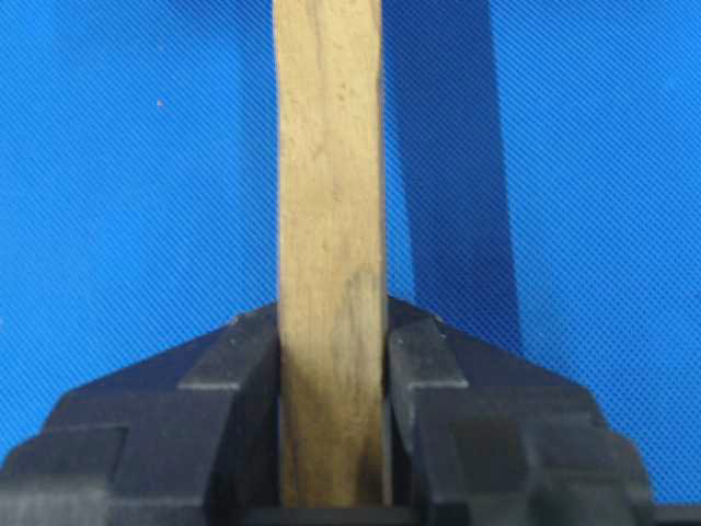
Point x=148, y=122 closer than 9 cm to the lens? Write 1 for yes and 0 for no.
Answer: 0
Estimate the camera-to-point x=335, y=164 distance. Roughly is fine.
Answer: Approximately 11 cm
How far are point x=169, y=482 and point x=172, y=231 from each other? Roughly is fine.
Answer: Approximately 9 cm
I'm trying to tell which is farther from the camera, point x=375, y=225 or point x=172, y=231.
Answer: Point x=172, y=231
